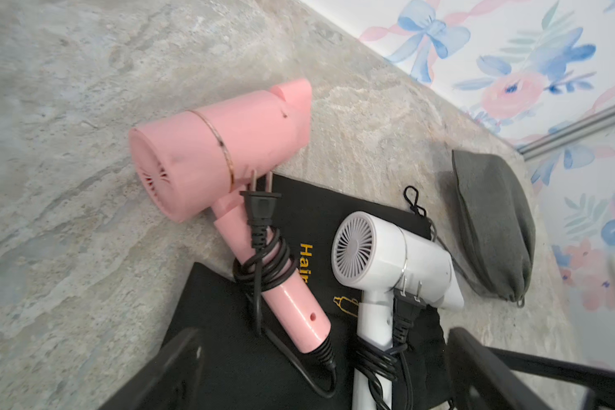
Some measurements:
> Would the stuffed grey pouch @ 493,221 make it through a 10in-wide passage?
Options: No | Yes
Yes
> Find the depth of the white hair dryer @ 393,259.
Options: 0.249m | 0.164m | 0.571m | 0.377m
0.249m
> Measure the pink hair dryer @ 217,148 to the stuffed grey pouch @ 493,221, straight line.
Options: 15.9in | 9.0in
15.9in
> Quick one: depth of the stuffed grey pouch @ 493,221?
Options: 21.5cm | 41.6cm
41.6cm
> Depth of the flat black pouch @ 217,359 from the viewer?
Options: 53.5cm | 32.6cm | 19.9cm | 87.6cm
19.9cm
